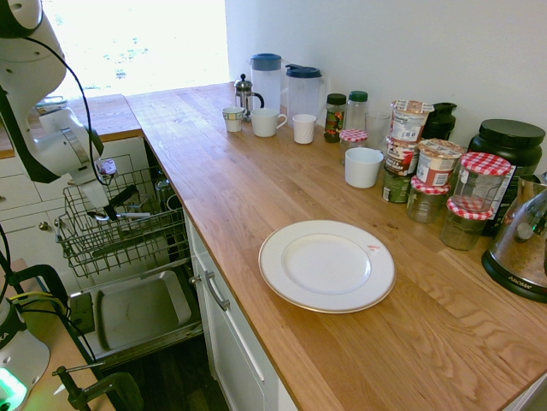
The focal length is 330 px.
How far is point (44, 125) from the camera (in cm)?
81.0
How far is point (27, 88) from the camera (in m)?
0.614
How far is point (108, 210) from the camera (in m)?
1.000
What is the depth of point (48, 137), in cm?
75.9
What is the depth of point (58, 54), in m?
0.624
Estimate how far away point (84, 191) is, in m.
0.862
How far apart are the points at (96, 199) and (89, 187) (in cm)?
3.6
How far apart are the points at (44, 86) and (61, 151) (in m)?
0.174
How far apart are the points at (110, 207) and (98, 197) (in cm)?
12.1
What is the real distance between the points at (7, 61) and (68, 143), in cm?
21.9
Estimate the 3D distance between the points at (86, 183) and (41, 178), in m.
0.121
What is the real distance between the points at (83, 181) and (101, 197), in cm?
6.0
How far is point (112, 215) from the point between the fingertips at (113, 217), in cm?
1.6
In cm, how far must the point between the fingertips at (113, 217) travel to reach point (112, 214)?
1.9
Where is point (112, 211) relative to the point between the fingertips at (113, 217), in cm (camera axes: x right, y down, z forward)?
0.9, -1.9, -2.3
